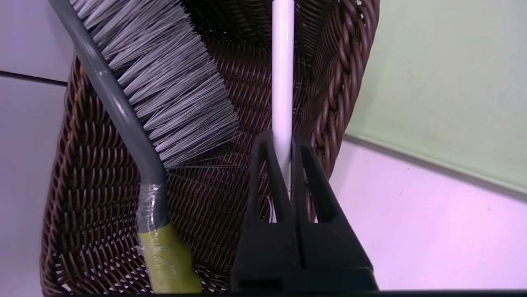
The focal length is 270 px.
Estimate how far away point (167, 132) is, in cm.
16.2
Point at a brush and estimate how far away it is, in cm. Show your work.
Pixel: (149, 65)
Edges: (126, 145), (233, 107)
Apparent size = √((233 - 126)² + (145 - 107)²) = 114 px
Real size ≈ 6.8 cm
Distance from the camera = focal length × real size / apparent size = 270 × 6.8 / 114 = 16.1 cm
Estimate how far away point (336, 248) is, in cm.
7.0
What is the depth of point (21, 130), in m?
0.19
